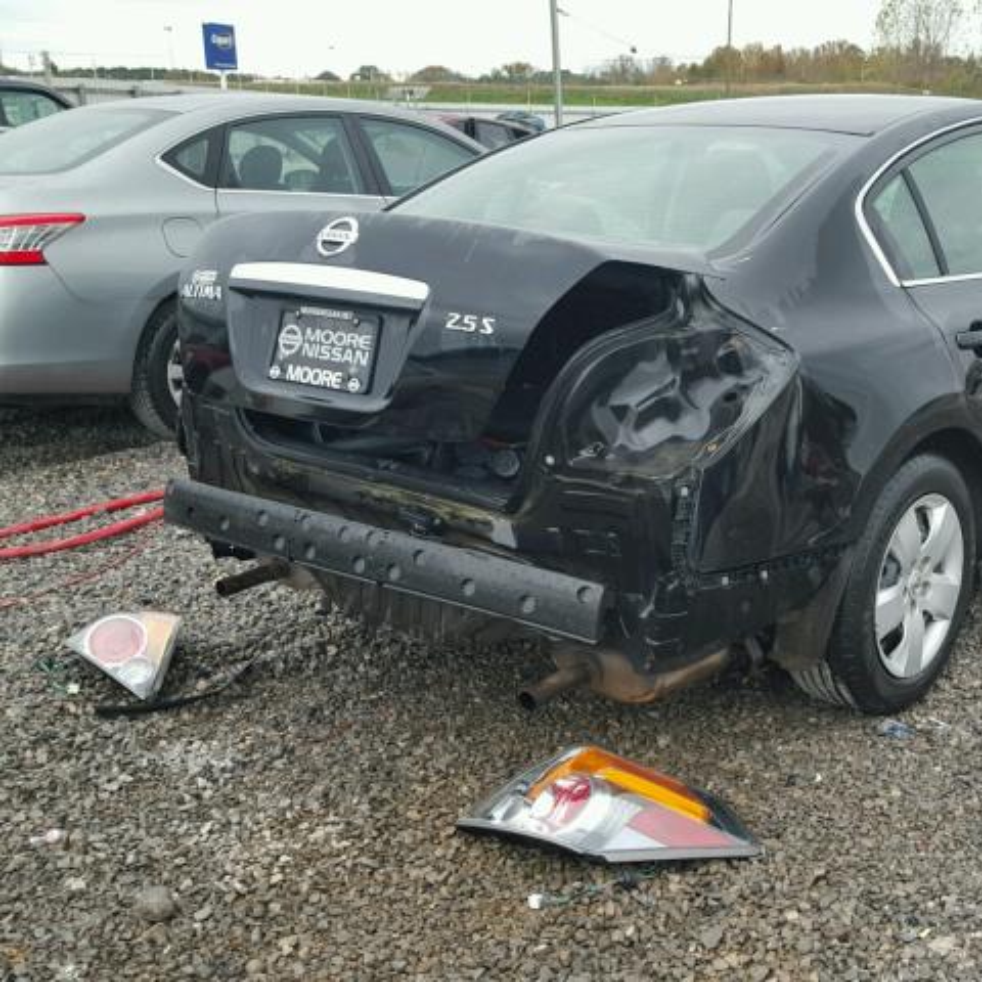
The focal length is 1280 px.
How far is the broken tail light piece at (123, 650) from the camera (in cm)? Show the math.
Endpoints: (66, 641), (176, 641)
True size ≈ 29.9 cm
Apparent size = 176 - 66 = 110 px
Depth = focal length * true size / apparent size = 1280 * 29.9 / 110 = 347.9 cm
